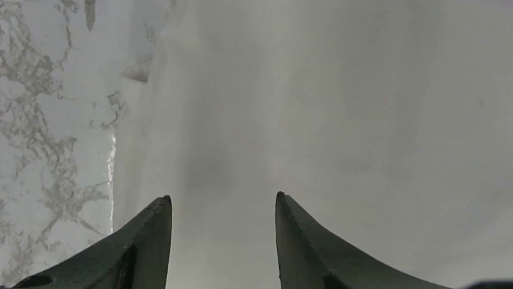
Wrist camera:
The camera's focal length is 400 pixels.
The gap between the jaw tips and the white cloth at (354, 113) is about 9.3 cm.
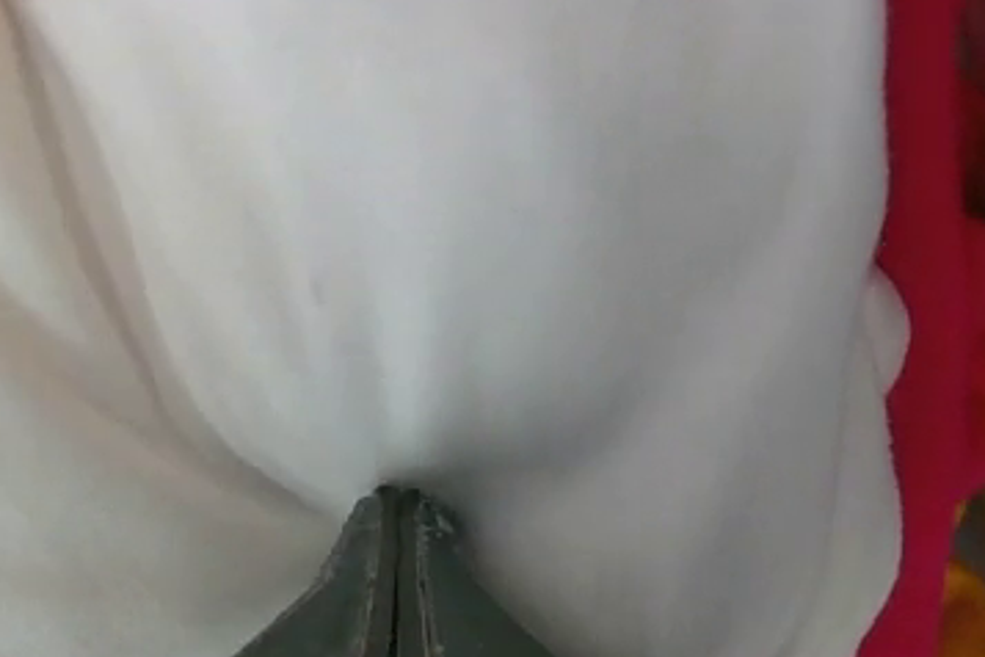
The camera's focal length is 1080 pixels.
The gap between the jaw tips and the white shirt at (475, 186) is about 4.8 cm.
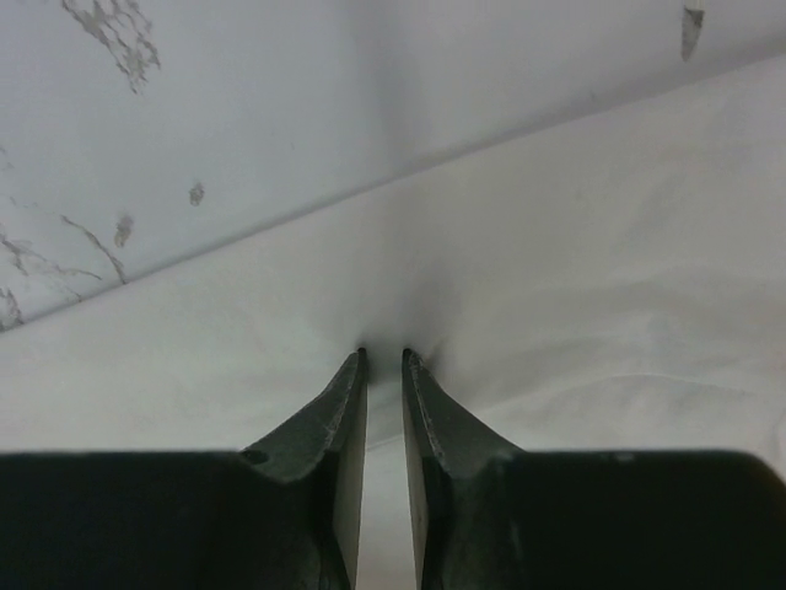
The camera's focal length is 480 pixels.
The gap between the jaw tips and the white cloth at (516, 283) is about 4.7 cm.
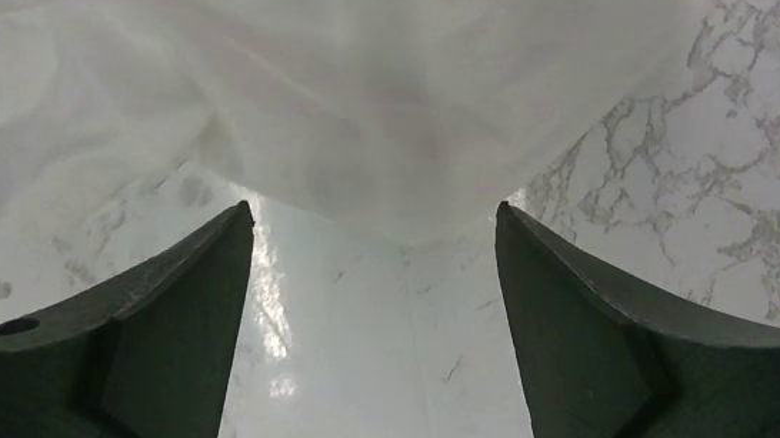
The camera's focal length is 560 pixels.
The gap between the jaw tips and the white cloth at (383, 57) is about 9.0 cm.
